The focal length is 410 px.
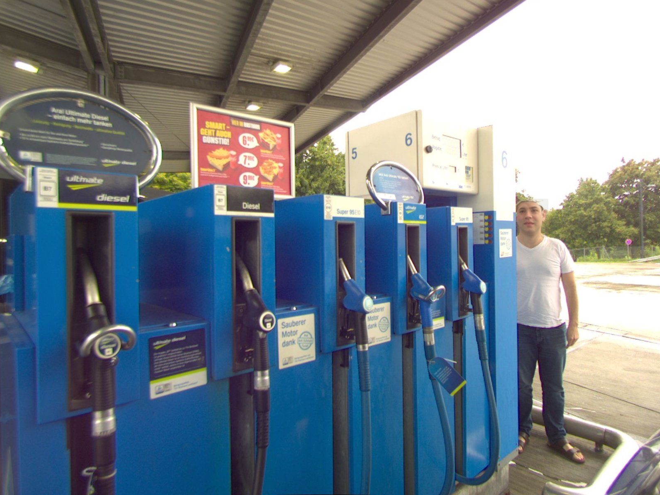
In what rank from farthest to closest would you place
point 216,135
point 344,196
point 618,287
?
1. point 618,287
2. point 344,196
3. point 216,135

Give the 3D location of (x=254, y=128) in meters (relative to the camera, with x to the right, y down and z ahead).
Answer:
(-0.26, -0.40, 1.40)

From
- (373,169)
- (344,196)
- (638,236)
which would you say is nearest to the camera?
(344,196)

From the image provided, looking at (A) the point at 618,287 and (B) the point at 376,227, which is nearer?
(B) the point at 376,227

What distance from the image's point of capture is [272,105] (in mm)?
1359

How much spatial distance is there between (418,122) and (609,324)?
7848mm

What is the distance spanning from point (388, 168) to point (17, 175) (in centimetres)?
179

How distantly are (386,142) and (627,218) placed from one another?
5900 cm

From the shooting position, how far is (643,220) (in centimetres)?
4915

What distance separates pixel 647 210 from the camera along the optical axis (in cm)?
4852

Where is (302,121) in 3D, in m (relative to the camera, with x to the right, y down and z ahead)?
(-0.10, -0.45, 1.50)

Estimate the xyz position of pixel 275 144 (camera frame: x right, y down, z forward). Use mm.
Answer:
(-219, -399, 1645)

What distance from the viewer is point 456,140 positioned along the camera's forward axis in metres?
1.77

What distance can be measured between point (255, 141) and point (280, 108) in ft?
0.88

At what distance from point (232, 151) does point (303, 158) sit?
12.0 inches

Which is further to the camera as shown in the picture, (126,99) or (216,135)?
(216,135)

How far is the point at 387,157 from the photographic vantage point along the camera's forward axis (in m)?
2.02

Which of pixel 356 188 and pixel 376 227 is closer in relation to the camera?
pixel 356 188

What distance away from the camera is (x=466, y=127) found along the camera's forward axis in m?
1.89

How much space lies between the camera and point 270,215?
1.19 meters

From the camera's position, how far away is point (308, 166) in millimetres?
1639

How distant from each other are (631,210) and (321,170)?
60.4 meters

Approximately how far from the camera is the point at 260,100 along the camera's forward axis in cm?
152
